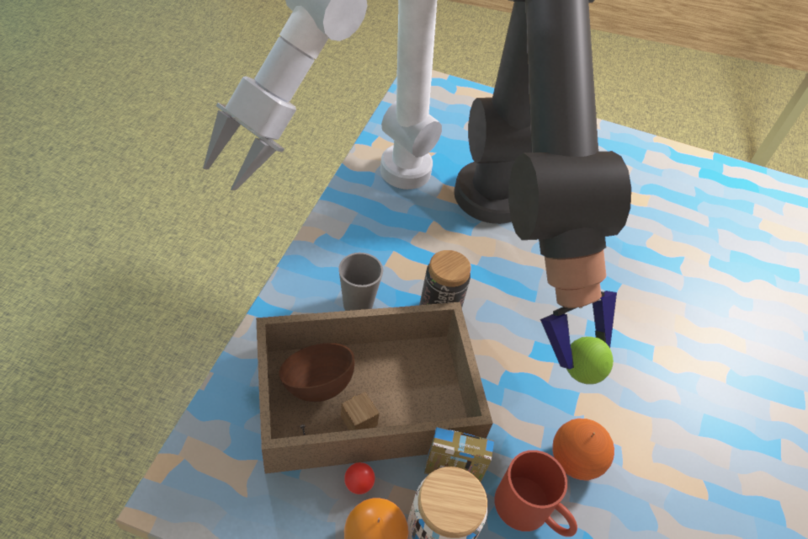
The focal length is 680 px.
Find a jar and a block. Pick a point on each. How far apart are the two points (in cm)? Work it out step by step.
Jar: at (446, 279), depth ≈ 98.9 cm
Block: at (359, 413), depth ≈ 92.9 cm
Offset across the image ≈ 21.8 cm
Depth offset = 98.9 - 92.9 = 6.0 cm
Distance = √(offset across the image² + depth offset²) = √(21.8² + 6.0²) = 22.6 cm
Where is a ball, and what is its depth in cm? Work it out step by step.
Location: (359, 478)
Edge pixels: (348, 489), (370, 467)
Apparent size = √((370 - 348)² + (489 - 467)²) = 31 px
True size ≈ 3.9 cm
Distance from the camera = focal length × true size / apparent size = 680 × 3.9 / 31 = 85.5 cm
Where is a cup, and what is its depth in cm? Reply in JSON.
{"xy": [359, 274], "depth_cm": 107.6}
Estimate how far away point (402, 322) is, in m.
1.019
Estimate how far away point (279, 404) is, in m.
0.967
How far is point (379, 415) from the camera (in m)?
0.972
